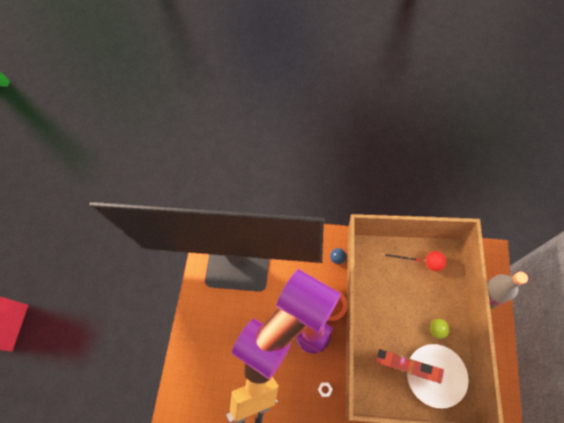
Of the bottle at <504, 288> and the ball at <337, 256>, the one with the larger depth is the ball.
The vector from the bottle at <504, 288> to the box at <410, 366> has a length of thirty-four centimetres.
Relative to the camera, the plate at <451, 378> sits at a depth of one hundred thirty-one centimetres.
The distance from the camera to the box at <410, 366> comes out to one hundred twenty-two centimetres.
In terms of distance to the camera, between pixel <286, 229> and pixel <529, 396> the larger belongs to pixel <529, 396>.
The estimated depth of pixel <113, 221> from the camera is one hundred eighteen centimetres.
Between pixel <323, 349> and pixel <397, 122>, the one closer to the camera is pixel <323, 349>.
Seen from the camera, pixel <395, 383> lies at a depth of one hundred thirty-two centimetres.
